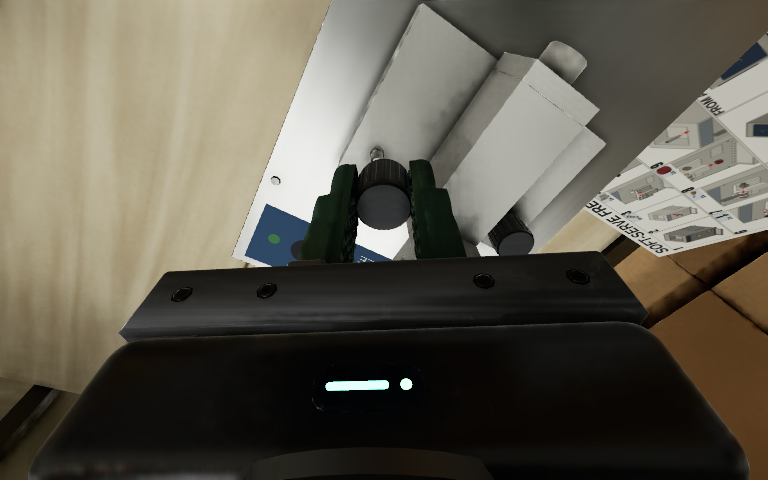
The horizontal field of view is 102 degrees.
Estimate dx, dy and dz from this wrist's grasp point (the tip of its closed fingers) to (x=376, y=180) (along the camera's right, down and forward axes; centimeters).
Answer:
(-0.3, 0.5, -2.5)

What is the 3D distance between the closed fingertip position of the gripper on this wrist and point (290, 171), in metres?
0.107

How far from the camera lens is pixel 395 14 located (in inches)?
7.30

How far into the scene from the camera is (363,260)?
28.7cm

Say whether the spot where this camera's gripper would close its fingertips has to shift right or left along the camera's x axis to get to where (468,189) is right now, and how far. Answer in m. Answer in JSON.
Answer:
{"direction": "right", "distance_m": 0.048}

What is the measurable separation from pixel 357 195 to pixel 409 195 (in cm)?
2.3

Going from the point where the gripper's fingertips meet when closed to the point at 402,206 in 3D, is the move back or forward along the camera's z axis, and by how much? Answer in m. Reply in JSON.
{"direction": "back", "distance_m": 0.020}

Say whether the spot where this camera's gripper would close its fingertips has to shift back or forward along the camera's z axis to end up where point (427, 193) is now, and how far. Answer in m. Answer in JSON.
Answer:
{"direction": "back", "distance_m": 0.035}

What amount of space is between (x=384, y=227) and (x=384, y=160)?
32mm

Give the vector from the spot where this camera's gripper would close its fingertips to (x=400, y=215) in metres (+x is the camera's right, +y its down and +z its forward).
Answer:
(0.008, 0.020, -0.017)

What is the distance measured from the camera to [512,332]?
0.060m

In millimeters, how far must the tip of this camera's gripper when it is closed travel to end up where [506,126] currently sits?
68

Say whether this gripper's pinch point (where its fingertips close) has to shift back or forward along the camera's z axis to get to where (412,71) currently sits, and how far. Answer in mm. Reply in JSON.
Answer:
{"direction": "forward", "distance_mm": 24}

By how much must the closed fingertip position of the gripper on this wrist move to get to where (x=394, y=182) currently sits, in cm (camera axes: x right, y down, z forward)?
(0.4, 0.6, -2.5)

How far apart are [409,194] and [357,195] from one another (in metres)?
0.023

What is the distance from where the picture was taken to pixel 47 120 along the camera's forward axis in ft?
2.173

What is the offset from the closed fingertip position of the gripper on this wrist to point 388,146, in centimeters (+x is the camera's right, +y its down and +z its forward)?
(0.3, -3.1, 4.8)

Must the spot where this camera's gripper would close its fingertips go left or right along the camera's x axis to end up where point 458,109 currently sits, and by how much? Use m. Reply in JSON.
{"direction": "right", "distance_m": 0.047}

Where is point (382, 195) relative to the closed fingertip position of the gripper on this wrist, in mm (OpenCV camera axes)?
(-1, 11, -23)

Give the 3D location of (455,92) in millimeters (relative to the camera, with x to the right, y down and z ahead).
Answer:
(43, -90, 192)
